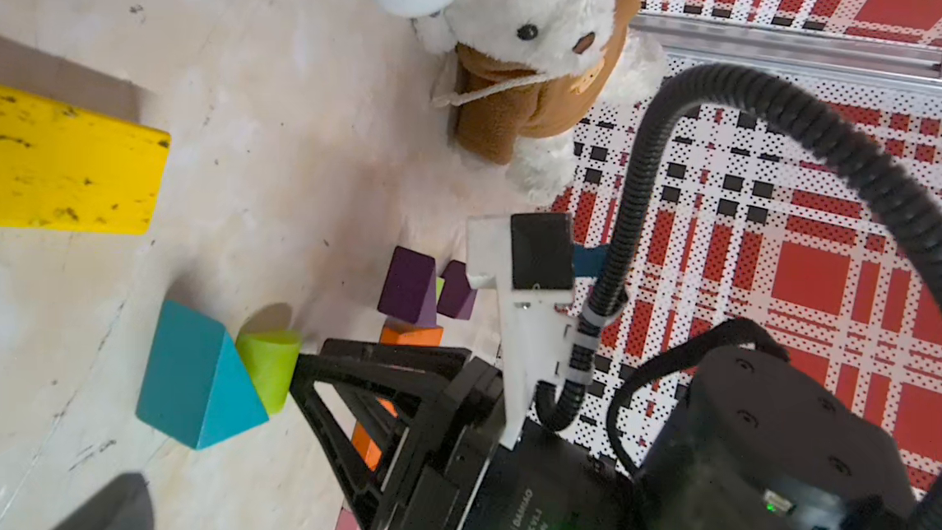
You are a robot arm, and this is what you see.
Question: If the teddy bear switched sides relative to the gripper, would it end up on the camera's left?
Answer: yes

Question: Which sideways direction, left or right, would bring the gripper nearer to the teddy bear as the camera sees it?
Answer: right

